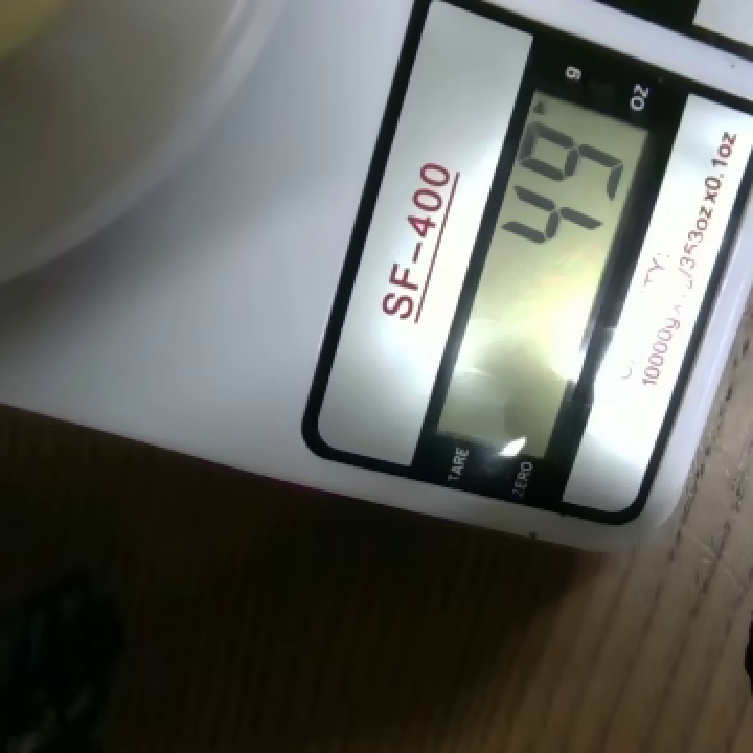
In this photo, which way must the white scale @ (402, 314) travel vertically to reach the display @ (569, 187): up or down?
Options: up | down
up
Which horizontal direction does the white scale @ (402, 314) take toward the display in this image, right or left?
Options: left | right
right
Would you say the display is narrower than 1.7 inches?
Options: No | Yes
Yes
